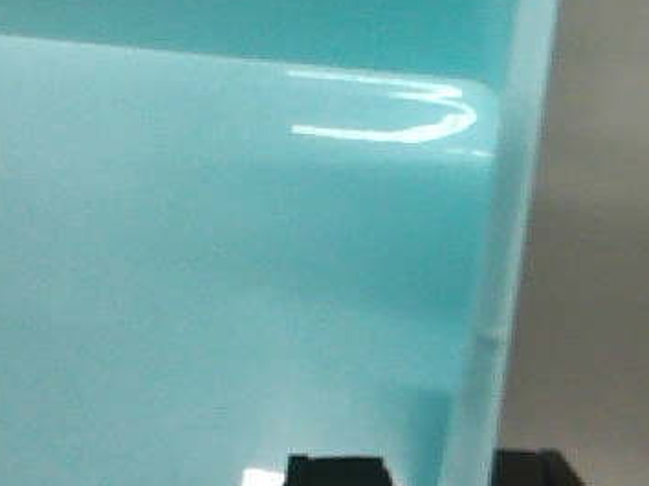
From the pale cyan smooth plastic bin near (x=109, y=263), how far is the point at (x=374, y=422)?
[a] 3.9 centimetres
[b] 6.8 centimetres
b

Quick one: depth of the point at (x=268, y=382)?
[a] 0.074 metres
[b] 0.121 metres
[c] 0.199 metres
c

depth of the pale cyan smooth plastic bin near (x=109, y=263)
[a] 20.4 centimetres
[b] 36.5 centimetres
a

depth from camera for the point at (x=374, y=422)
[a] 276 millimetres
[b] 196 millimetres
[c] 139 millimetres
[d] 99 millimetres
b

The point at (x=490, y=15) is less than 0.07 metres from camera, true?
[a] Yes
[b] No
b

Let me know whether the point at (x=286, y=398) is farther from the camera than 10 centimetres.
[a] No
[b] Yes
b

